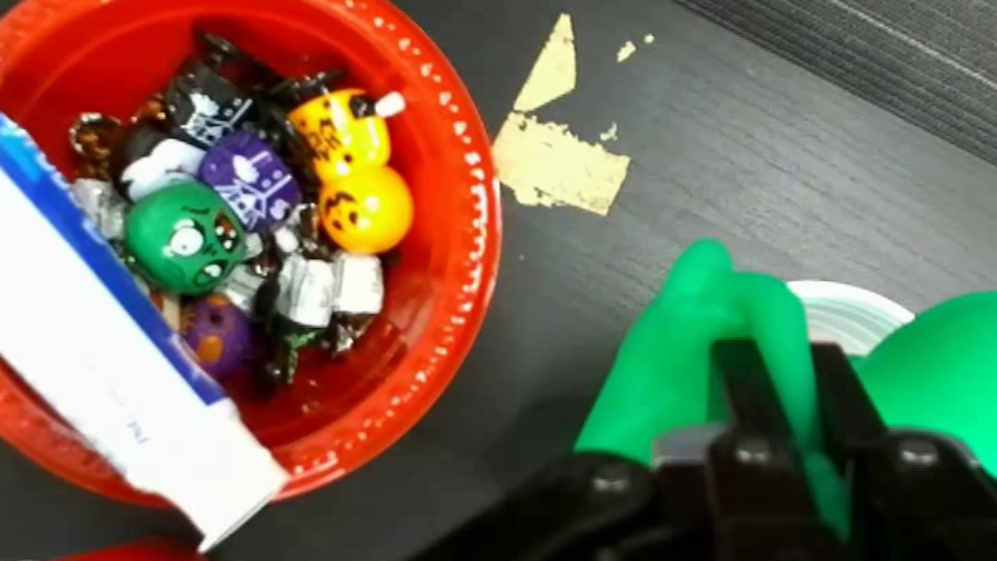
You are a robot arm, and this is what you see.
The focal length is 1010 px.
- Please work out how wide the orange ball at 366,202 is. Roughly is fine.
- approximately 3 cm
- What does the green toy at 183,225 measure across? Roughly is fine.
- approximately 3 cm
- distance from camera to the red bowl? Roughly is fine.
- approximately 32 cm
